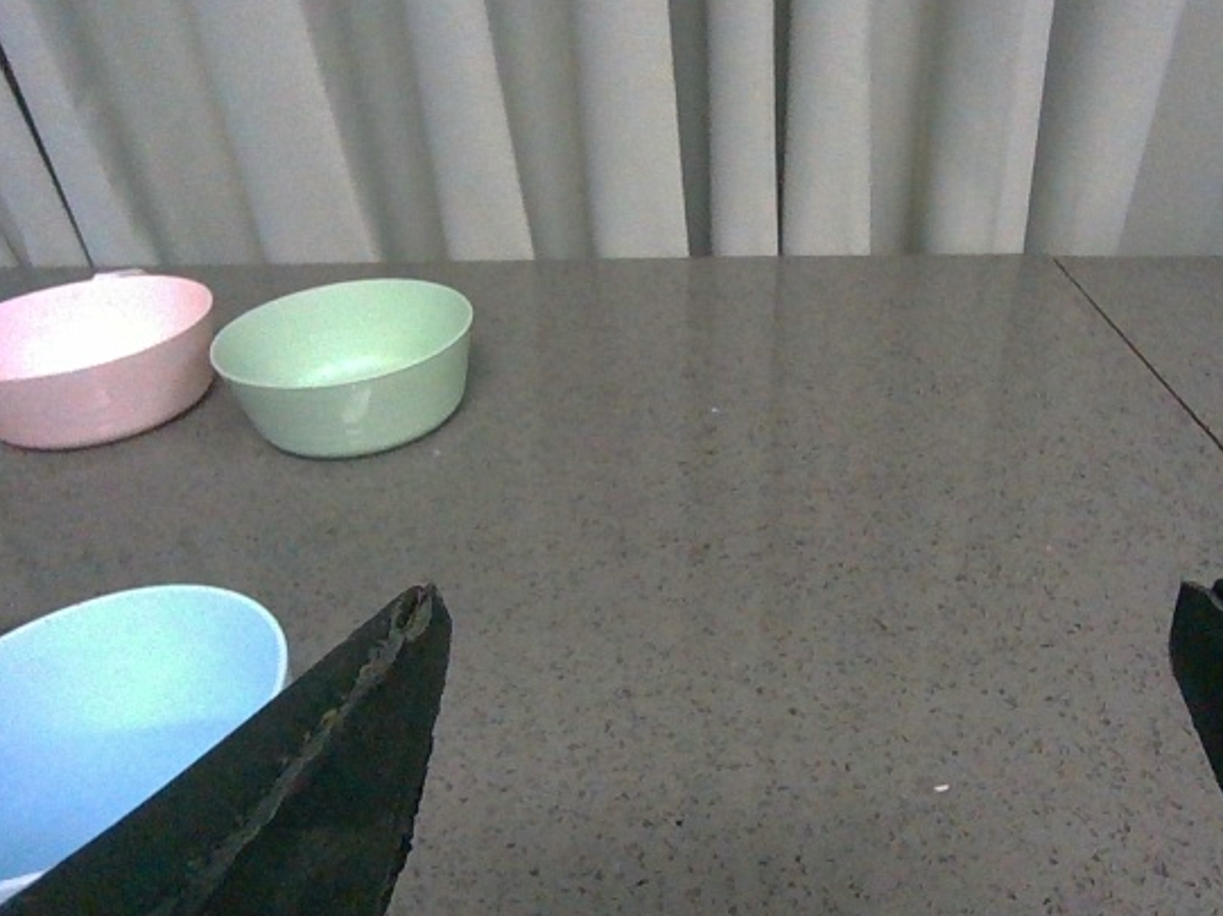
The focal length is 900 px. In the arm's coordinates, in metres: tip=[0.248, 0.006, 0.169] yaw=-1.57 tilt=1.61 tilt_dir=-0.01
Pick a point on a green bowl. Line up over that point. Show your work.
Green bowl: at (374, 396)
Spot straight below the gripper: below the picture
Offset right in the picture ~ -0.157 m
Offset up in the picture ~ 0.262 m
Picture right, in the arm's axes = (cos(yaw), sin(yaw)) = (cos(-1.57), sin(-1.57)) = (0.001, -1.000)
Picture up, in the arm's axes = (-sin(yaw), cos(yaw)) = (1.000, 0.001)
Move = offset right * picture right + offset up * picture up = -0.157 * (0.001, -1.000) + 0.262 * (1.000, 0.001) = (0.262, 0.157) m
New position = tip + move = (0.248, 0.006) + (0.262, 0.157) = (0.510, 0.163) m
Distance to move = sqrt(0.262**2 + 0.157**2) = 0.305 m
Lined up before the move (within 0.02 m)? 0.305 >= 0.02, so no
